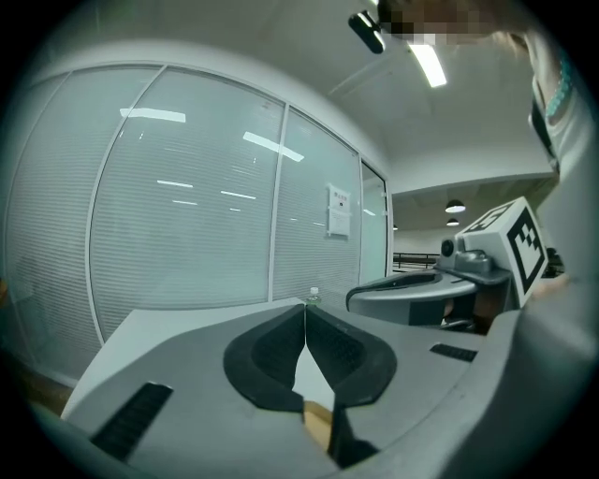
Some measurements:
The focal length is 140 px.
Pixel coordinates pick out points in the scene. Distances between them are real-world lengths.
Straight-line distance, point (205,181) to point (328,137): 130.6 cm.
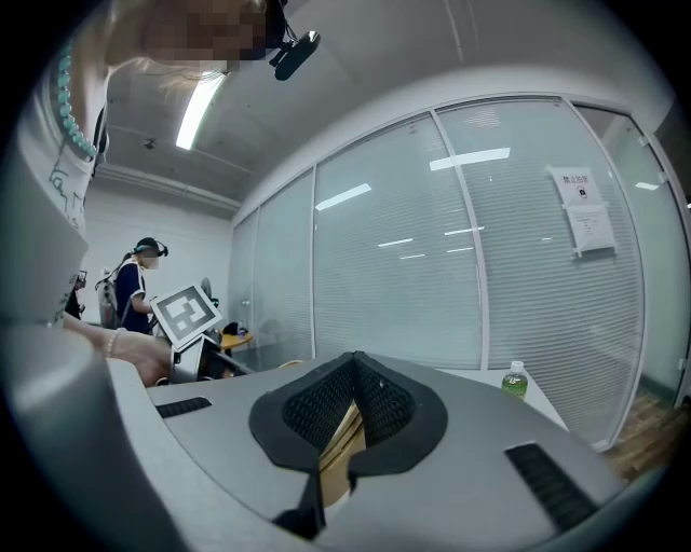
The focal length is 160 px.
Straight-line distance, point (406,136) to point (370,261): 95.4 cm.
